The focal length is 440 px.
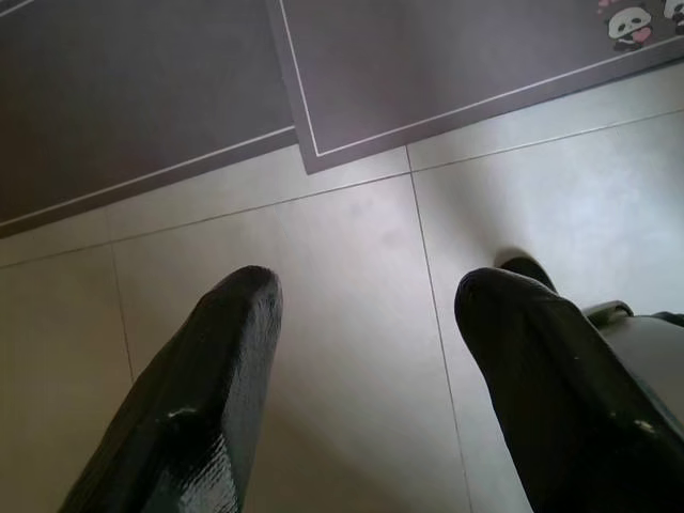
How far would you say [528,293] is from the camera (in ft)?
0.25

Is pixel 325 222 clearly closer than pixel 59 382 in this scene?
Yes

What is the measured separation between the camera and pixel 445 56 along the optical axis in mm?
605

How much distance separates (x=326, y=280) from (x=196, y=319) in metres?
0.61

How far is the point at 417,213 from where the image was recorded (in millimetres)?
631

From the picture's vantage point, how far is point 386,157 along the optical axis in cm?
64.0

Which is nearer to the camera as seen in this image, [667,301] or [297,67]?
[667,301]

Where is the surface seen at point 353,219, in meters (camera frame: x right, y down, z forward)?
(0.014, -0.050, 0.659)

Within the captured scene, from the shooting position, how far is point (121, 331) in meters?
0.82

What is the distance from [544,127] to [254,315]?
0.61 meters

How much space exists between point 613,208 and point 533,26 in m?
0.27

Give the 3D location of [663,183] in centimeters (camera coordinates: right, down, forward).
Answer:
(41.6, -8.9, 54.9)

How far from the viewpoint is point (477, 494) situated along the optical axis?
62.8 cm

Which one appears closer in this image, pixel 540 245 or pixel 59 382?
pixel 540 245

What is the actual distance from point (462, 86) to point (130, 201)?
0.62 meters

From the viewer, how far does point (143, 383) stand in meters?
0.06

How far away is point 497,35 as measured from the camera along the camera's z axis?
58.6cm

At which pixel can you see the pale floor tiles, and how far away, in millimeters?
(353,353), 669 millimeters
